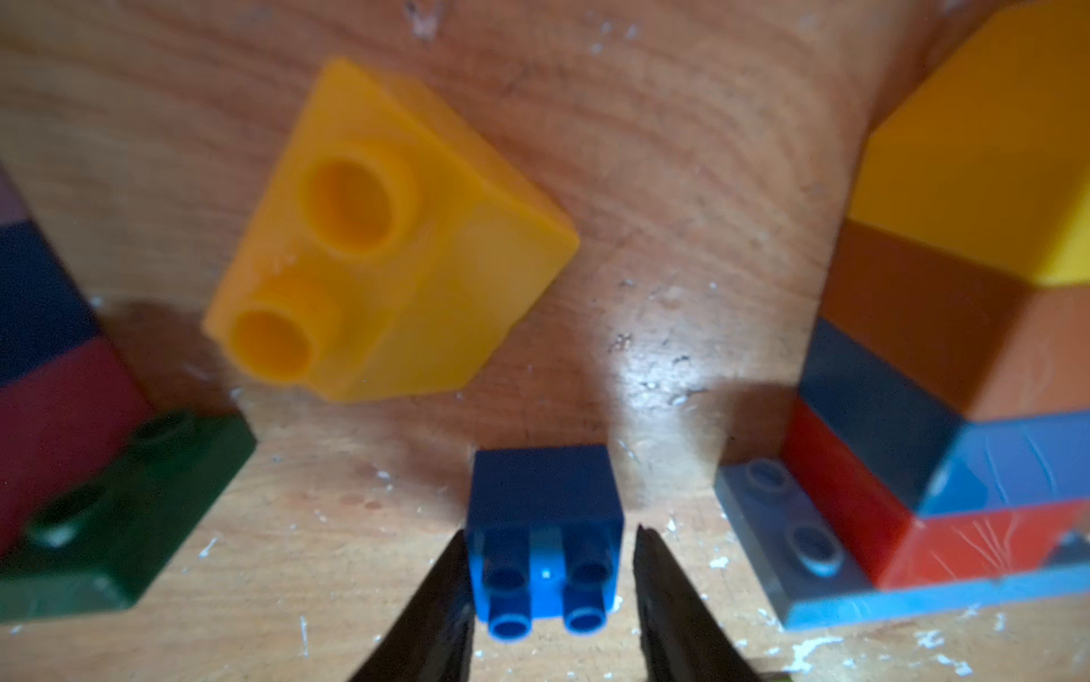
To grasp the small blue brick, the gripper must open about 31 mm.
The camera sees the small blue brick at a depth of 78 mm.
